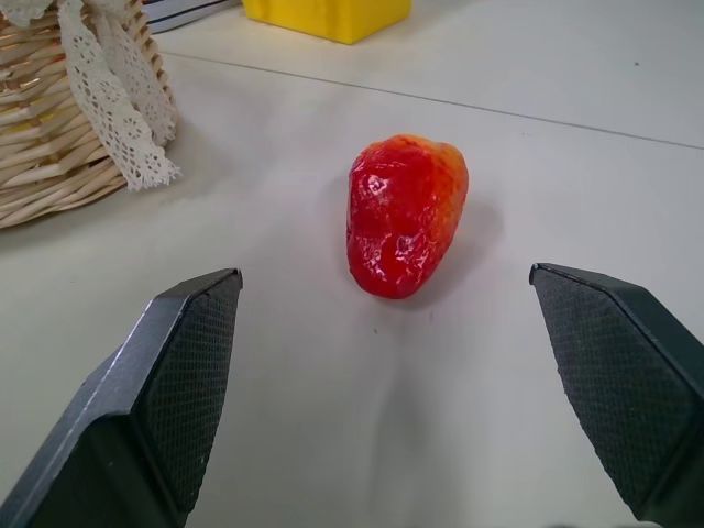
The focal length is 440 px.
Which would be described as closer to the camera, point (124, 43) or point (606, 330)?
point (606, 330)

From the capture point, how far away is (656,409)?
62 mm

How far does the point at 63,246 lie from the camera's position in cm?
21.3

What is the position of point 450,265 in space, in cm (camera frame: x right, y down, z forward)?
(4.5, 0.1, 18.8)

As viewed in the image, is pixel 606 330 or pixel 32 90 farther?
pixel 32 90

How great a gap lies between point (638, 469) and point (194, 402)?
0.232 ft

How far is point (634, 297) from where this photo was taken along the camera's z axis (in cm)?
7.3

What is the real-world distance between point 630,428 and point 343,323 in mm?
110

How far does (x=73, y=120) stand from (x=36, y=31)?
0.124 feet

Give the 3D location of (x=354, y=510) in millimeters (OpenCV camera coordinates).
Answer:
(2, 69, 120)

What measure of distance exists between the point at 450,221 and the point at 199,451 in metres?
0.130

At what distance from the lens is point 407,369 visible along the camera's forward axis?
5.99 inches

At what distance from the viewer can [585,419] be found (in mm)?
80

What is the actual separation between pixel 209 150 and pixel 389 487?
0.217 meters

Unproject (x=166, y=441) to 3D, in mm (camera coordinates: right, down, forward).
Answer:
(-26, 26, 62)

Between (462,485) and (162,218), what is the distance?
7.30 inches

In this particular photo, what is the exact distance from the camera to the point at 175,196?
23.6 centimetres

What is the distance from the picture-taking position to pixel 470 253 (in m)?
0.192

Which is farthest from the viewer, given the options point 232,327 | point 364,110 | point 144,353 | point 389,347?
point 364,110

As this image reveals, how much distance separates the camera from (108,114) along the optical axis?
0.686 ft

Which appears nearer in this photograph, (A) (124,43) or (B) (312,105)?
(A) (124,43)

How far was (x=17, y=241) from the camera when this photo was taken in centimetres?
21.2

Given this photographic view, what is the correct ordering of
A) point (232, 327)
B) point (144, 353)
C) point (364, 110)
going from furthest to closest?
point (364, 110) → point (232, 327) → point (144, 353)
